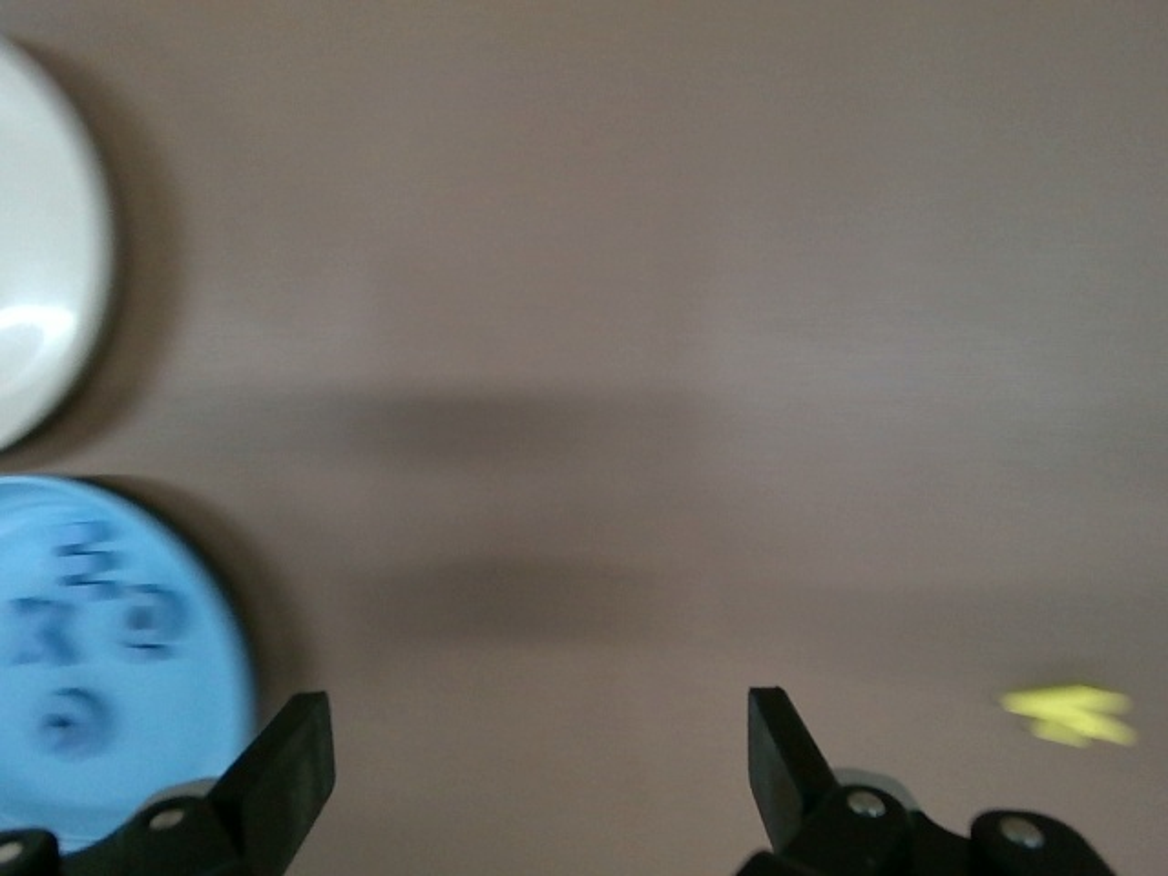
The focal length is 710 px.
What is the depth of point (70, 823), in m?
0.335
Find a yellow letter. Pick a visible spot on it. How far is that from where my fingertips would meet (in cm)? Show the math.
Where the fingertips would meet: at (541, 698), depth ≈ 16.4 cm
Yellow letter: at (1068, 716), depth ≈ 27.6 cm
Forward = object depth − fingertip depth = 27.6 − 16.4 = 11.2 cm
Right of the fingertips ≈ 20.1 cm
Down from the fingertips ≈ 4.9 cm
Straight-line distance = √(forward² + right² + down²) = √(11.2² + 20.1² + 4.9²) = 23.5 cm
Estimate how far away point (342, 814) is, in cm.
32.1
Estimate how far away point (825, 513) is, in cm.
28.5
